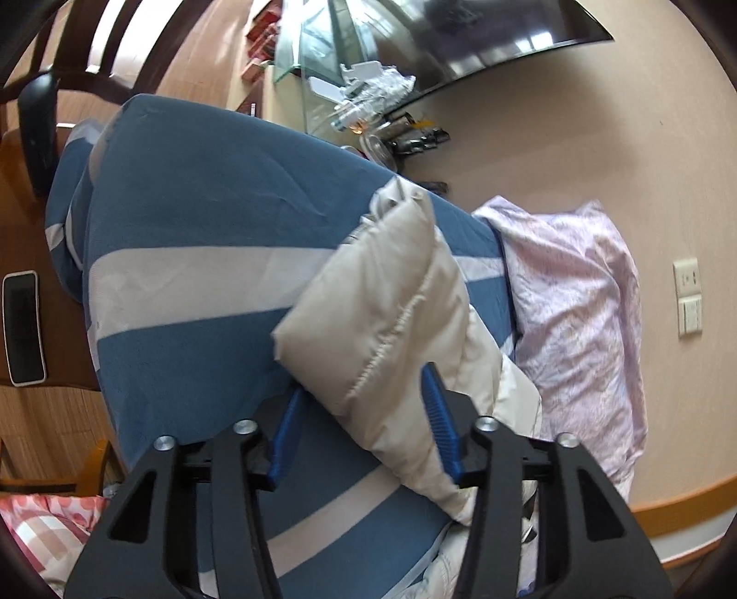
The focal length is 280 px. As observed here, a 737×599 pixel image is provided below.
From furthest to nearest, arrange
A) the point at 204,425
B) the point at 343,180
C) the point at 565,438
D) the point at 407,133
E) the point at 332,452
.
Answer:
the point at 407,133
the point at 343,180
the point at 332,452
the point at 204,425
the point at 565,438

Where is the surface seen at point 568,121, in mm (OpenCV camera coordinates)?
(508, -451, 478)

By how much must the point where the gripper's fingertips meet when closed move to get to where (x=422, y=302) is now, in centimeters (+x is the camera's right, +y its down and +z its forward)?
(2.8, -3.3, 1.5)

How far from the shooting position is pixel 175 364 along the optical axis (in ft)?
0.27

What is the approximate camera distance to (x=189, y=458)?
0.211ft

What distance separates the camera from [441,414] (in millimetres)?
86

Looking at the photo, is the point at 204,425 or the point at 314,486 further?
the point at 314,486

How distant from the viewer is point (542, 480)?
2.44 inches

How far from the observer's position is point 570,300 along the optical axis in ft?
1.30

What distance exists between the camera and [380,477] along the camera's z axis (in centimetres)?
15.4

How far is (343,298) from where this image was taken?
0.377ft

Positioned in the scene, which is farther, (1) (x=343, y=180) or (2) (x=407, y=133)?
(2) (x=407, y=133)

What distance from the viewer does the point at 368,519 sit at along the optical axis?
13.9 cm

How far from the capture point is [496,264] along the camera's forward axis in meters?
0.42

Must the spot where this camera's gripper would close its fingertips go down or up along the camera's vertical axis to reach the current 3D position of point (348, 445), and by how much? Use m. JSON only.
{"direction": "down", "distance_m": 0.045}

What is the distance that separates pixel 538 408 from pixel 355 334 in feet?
1.00

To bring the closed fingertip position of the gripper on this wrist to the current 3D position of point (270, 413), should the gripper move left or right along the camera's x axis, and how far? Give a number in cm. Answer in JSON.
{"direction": "left", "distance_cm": 3.2}

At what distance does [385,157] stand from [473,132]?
0.853ft

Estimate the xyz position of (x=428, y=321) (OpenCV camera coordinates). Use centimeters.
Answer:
(3.3, 1.2, 15.4)

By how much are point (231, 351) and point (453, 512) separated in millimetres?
219

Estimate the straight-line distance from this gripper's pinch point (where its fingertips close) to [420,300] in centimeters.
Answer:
4.5

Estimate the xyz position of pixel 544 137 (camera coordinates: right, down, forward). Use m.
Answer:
(0.447, -0.409, 0.529)

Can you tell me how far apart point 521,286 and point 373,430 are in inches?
15.61

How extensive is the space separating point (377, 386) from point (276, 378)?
1.78 inches

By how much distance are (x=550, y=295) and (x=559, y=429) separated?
25.1 centimetres

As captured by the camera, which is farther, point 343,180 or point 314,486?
point 343,180

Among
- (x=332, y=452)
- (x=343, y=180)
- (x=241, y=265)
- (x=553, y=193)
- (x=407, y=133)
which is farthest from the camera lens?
(x=407, y=133)
